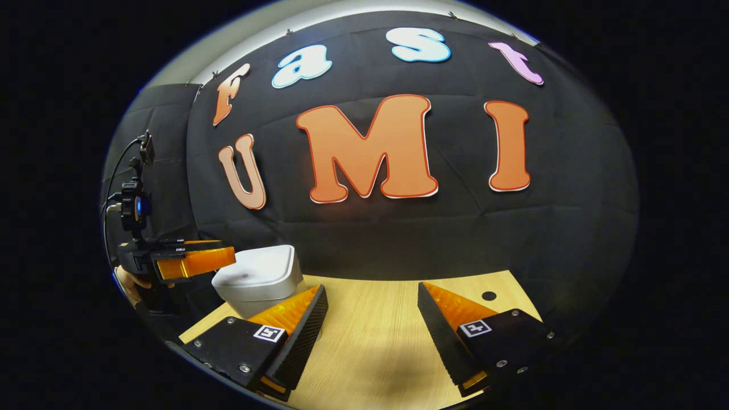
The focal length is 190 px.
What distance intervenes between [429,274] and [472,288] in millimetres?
225

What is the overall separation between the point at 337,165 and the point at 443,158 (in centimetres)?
33.9

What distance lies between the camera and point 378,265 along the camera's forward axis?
73.5cm

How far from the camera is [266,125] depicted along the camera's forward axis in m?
0.562

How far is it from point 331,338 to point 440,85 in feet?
3.450

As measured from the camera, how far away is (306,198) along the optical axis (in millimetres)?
663

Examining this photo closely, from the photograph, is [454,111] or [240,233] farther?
[240,233]

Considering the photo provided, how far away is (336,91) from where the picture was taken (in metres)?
0.474

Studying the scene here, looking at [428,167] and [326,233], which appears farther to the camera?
[326,233]

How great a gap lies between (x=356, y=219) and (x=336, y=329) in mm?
504

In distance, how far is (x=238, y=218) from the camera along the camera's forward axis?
0.793m

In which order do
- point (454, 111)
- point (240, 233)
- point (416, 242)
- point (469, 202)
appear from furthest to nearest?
point (240, 233) → point (416, 242) → point (469, 202) → point (454, 111)

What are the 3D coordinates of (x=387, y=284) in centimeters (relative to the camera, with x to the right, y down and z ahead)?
(10.8, 41.0, 82.0)

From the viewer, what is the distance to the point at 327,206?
658 mm

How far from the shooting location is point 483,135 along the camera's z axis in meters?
0.447

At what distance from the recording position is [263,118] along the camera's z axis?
54.9 cm

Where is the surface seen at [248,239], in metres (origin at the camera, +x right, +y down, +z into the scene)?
(-0.629, 0.182, 0.840)

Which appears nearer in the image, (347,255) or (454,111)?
(454,111)

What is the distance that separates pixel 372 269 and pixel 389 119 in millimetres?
655

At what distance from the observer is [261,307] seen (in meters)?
0.369

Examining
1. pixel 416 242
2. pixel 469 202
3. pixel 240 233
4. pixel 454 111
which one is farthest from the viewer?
pixel 240 233

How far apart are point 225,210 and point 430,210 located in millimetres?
1005

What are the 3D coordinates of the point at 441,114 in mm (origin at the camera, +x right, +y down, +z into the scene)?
(228, -326, 452)
